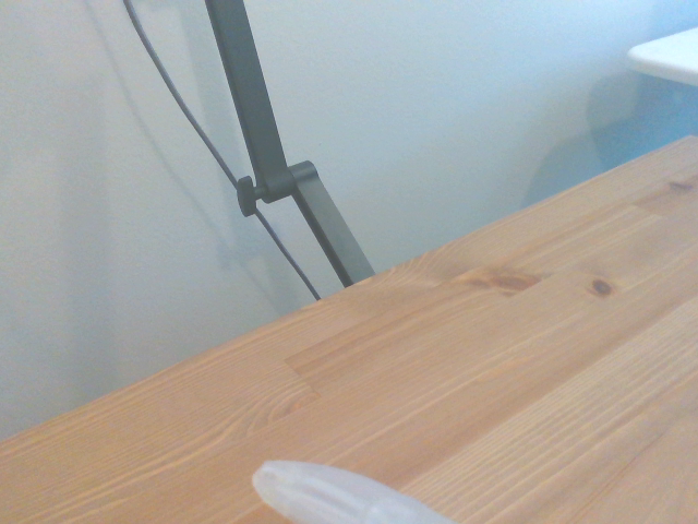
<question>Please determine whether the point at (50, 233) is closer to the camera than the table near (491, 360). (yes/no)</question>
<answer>no</answer>
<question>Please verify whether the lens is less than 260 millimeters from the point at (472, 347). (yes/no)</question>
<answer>no</answer>
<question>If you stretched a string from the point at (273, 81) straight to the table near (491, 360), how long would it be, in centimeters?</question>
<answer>~41.1 centimeters</answer>
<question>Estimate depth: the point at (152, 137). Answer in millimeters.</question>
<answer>Depth: 645 millimeters.</answer>
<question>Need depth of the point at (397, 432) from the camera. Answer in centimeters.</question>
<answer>Close to 37.5 centimeters.</answer>
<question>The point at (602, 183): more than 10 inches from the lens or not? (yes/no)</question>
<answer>yes</answer>
